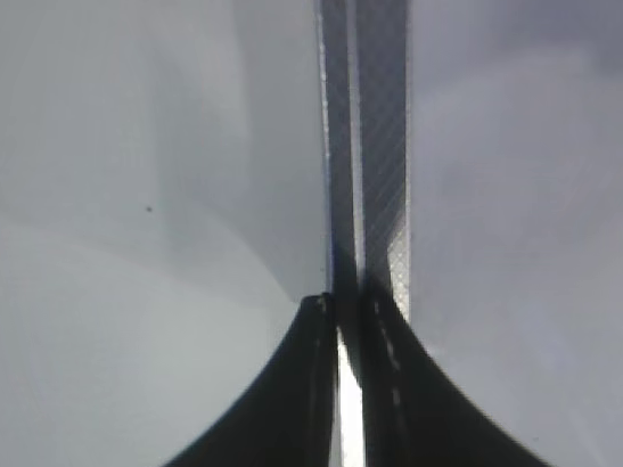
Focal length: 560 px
> wrist cam says up or down from the gripper axis for the grey frame strip located at <377, 108>?
1: down 2: up
2
> Sideways move to line up with the grey frame strip located at <377, 108>, please.
4 millimeters right
> Depth of the grey frame strip located at <377, 108> from the viewer?
1: 70 millimeters 2: 99 millimeters 3: 35 millimeters 4: 49 millimeters
2
